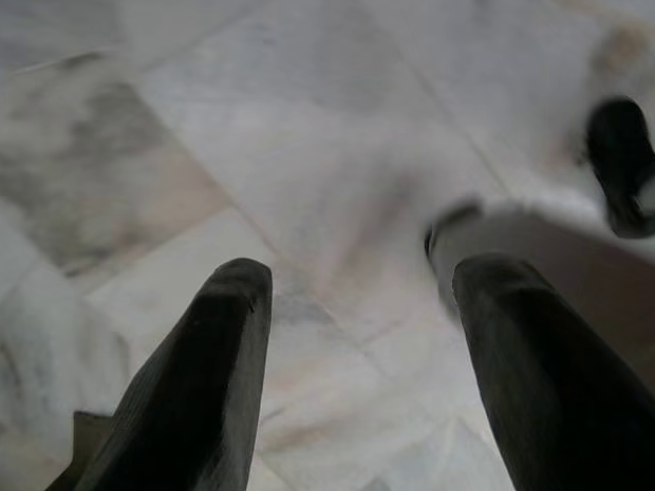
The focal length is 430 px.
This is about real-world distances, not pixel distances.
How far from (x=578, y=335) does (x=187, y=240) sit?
0.651 meters

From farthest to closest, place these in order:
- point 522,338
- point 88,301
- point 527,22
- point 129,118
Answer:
1. point 88,301
2. point 129,118
3. point 527,22
4. point 522,338

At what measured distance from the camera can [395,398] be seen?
68.1cm

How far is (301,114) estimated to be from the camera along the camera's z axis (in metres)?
0.603

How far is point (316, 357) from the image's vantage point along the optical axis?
2.237 ft

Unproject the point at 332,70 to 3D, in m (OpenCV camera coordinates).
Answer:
(0.007, -0.240, 0.587)

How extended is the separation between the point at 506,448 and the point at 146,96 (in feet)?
2.197

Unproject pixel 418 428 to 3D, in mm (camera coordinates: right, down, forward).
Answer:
(148, 295, 689)

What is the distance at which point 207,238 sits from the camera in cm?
65.9

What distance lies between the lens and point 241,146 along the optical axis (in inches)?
24.45

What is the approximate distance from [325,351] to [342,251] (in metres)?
0.163

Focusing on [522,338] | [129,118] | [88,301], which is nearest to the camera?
[522,338]

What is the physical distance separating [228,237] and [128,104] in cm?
24.1

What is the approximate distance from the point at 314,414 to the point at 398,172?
16.23 inches

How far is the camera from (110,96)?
63.1 cm

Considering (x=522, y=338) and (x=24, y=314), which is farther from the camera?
(x=24, y=314)

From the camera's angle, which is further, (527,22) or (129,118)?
(129,118)

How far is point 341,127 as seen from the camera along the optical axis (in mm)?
601

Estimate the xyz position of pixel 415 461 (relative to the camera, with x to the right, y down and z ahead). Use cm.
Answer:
(14.6, 35.8, 70.5)

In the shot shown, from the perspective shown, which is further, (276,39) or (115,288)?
(115,288)

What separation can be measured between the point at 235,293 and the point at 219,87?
23.34 inches

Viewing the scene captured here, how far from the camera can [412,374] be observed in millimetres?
669

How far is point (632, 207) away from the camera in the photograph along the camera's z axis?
0.467 metres
